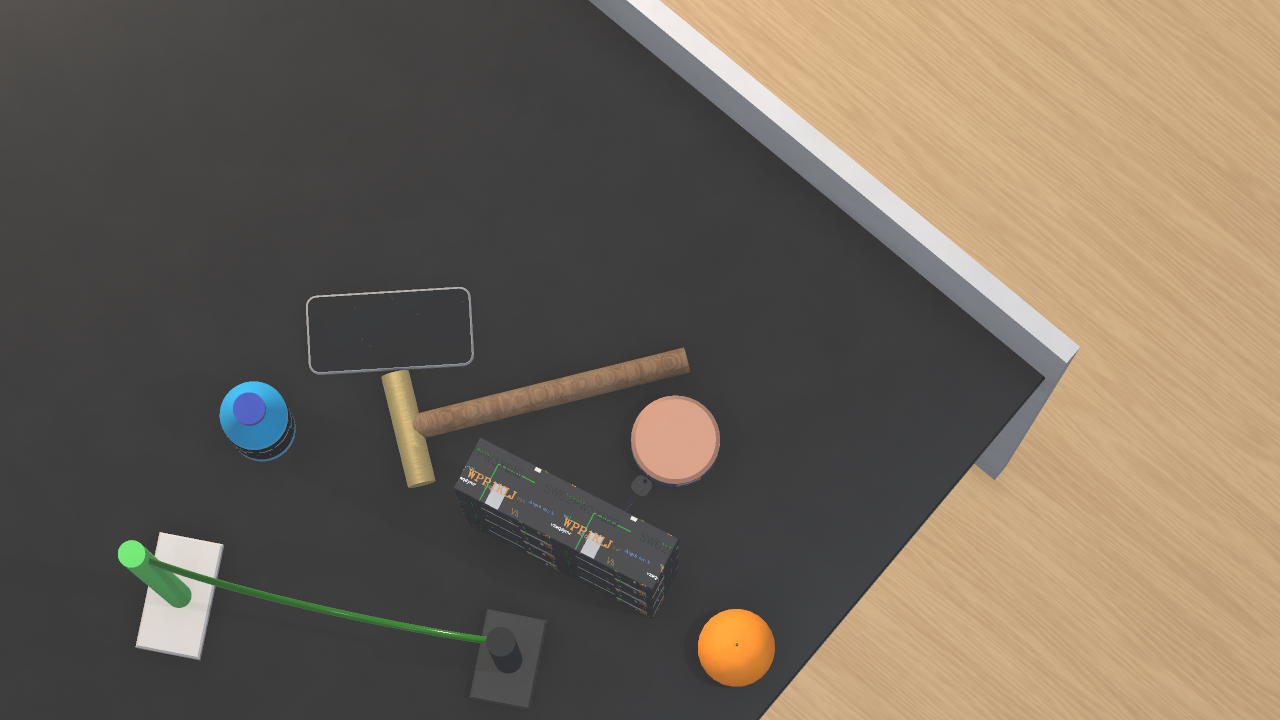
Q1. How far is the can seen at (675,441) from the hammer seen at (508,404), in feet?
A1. 0.5 ft

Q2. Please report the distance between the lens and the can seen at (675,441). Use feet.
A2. 14.5 ft

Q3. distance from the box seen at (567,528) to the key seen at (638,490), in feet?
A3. 1.0 ft

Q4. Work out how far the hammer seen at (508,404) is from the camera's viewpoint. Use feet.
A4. 14.5 ft

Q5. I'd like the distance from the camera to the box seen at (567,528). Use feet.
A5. 13.6 ft

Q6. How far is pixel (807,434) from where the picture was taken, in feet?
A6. 14.6 ft

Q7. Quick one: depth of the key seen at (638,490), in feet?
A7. 14.6 ft

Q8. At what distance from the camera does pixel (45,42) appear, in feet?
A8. 14.8 ft

